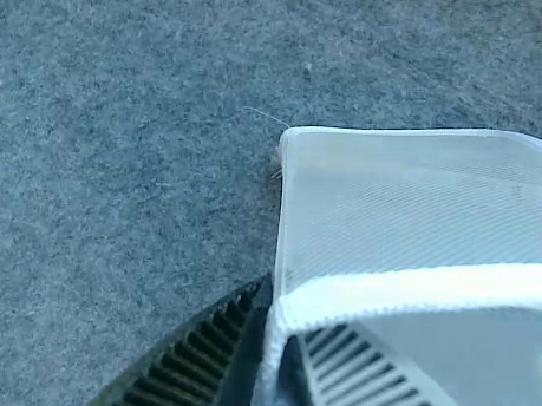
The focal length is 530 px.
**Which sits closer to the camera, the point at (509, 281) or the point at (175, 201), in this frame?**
It's the point at (509, 281).

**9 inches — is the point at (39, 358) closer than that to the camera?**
no

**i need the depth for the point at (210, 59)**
Close to 13.1 inches.

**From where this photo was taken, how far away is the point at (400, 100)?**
12.1 inches, roughly.

